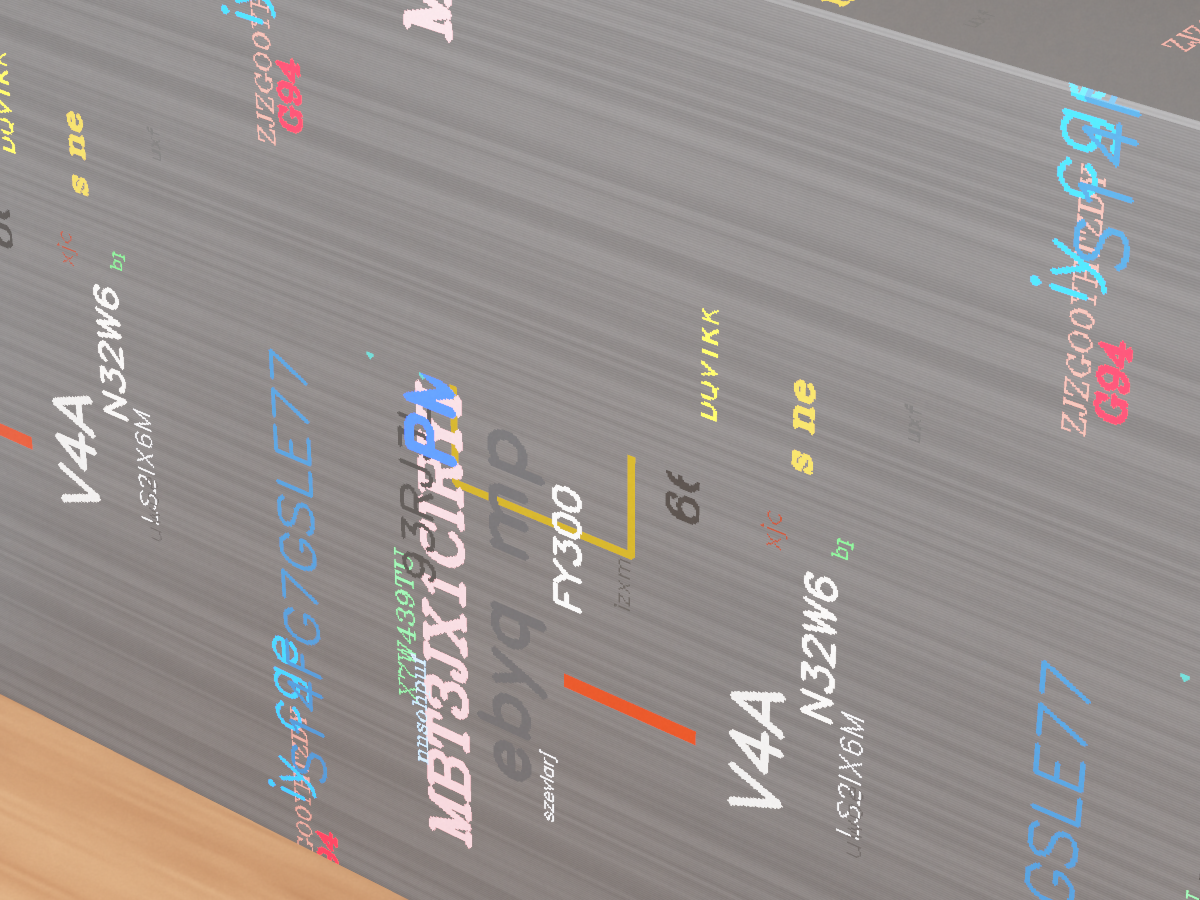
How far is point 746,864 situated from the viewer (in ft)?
1.808

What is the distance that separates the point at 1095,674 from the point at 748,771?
0.073 m

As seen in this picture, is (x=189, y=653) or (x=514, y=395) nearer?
(x=514, y=395)

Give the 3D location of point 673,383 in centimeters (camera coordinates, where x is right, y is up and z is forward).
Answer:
(1.1, 1.0, 51.8)

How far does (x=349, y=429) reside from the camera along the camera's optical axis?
56.9 cm

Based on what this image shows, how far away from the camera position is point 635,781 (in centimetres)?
56.0

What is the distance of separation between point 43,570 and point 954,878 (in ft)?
0.659

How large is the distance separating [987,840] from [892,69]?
0.121 metres

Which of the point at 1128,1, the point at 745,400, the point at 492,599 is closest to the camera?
the point at 1128,1

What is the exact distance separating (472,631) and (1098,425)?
13.8cm

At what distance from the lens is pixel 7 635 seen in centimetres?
65.7

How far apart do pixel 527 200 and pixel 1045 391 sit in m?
0.092

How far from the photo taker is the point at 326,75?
0.538m

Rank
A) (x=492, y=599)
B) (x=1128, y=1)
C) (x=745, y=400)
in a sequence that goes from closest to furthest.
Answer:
(x=1128, y=1), (x=745, y=400), (x=492, y=599)

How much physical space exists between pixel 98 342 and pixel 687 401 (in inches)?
5.20

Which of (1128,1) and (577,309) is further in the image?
(577,309)

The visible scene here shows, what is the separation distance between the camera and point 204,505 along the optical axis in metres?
0.602

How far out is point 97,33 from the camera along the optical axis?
56.9cm

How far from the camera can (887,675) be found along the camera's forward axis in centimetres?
51.4

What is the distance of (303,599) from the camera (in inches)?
23.44

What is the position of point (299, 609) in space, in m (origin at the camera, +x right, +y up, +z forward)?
(-0.052, -0.028, 0.597)

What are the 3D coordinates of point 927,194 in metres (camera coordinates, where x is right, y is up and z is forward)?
(0.045, 0.035, 0.472)
